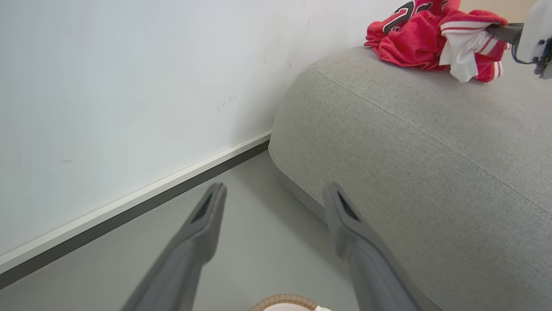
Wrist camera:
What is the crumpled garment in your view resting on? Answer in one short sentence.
It is resting on a grey, fabric-covered piece of padded furniture.

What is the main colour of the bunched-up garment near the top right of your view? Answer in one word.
Red

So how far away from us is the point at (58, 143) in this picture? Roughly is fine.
The point at (58, 143) sits about 32 cm away.

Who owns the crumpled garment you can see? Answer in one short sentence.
I can't tell from the photo who owns it.

